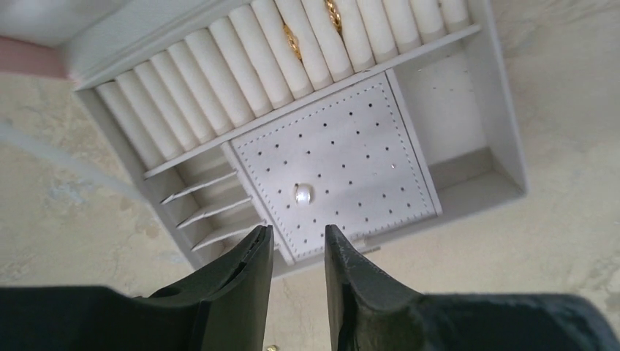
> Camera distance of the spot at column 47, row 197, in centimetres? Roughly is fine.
31 centimetres.
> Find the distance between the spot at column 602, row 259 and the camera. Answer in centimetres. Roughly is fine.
29 centimetres.
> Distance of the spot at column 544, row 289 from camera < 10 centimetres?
No.
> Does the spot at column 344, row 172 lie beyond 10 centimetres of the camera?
Yes.
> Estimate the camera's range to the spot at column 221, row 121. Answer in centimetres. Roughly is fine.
20 centimetres.
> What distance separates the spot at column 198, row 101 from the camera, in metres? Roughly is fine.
0.19 metres.
